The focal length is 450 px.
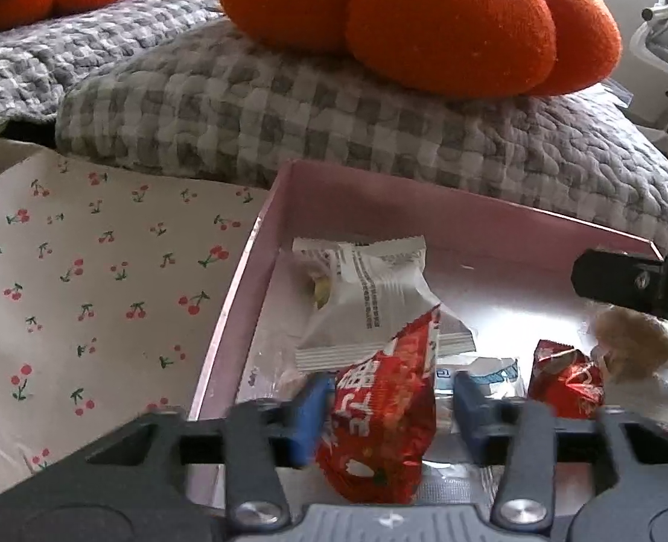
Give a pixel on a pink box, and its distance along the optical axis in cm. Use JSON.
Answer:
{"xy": [453, 223], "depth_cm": 26.7}

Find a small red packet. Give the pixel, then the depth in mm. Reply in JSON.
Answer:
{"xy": [564, 380], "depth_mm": 178}

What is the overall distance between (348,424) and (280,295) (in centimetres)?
12.1

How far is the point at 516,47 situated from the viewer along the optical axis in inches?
9.36

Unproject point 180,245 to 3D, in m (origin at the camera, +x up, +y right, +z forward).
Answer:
(0.015, -0.092, 0.258)

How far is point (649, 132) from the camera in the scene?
1.454 m

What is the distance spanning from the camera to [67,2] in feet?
1.378

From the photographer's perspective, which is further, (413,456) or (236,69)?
(236,69)

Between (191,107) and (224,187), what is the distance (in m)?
0.062

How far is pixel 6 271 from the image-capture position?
22.0 centimetres

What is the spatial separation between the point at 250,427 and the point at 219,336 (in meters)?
0.071

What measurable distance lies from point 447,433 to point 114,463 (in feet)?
0.439

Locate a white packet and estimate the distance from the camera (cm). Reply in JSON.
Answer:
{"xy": [368, 302], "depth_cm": 19.0}

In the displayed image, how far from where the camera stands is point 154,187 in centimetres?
29.5

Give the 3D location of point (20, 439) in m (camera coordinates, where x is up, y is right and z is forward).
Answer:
(-0.073, -0.143, 0.153)

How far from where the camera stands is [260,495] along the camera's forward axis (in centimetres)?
6.6

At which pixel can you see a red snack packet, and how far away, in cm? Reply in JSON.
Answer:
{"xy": [378, 421], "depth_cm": 11.9}

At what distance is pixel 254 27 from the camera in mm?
288

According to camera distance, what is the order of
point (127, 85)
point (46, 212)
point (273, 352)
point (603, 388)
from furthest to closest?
point (127, 85) → point (46, 212) → point (273, 352) → point (603, 388)

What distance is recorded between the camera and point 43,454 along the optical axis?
0.152 m

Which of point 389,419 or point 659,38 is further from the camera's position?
point 659,38

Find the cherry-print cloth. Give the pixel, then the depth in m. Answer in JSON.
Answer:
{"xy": [67, 302], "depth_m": 0.214}
